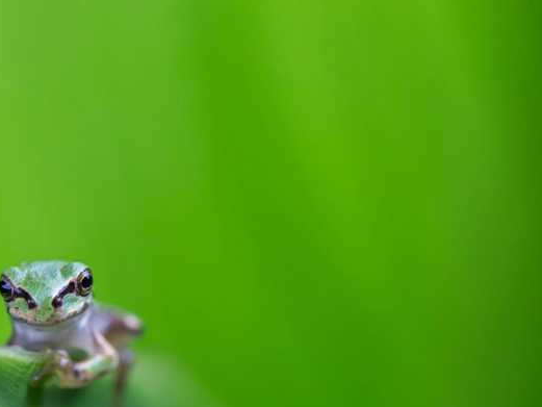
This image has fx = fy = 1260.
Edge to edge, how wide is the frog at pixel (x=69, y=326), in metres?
0.010m.

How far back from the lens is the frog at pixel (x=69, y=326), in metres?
0.118m.

